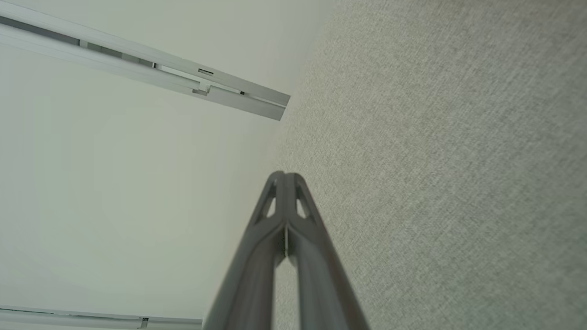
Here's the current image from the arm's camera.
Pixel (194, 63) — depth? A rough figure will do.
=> 59cm
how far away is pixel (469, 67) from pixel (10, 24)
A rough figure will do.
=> 68cm
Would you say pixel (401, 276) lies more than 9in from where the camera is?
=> nope
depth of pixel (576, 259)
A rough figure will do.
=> 11cm
